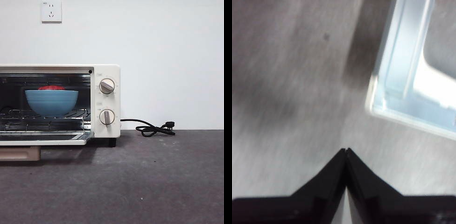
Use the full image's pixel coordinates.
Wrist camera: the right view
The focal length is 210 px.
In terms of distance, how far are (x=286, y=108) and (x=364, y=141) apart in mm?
74

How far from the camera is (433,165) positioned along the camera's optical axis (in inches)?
9.29

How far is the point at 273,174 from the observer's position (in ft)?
0.491

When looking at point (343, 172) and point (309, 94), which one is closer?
point (343, 172)

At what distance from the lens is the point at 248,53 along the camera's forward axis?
0.441ft

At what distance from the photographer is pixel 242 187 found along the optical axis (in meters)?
0.141

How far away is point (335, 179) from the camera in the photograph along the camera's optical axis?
0.092 metres

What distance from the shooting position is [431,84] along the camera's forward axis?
0.491ft

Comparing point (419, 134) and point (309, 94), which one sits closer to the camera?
point (309, 94)

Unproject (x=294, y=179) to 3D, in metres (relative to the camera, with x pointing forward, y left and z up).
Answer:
(0.158, 0.036, -0.050)

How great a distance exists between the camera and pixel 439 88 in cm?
15.5

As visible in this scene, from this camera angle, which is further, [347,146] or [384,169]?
[384,169]

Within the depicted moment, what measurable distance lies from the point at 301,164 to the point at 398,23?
0.383 ft

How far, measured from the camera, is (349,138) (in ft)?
0.580

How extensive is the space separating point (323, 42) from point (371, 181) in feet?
0.358

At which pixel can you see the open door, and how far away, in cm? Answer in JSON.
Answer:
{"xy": [398, 89], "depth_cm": 13.2}

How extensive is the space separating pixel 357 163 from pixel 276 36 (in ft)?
0.321

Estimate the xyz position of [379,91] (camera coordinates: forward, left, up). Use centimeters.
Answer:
(12.5, -2.1, 1.2)
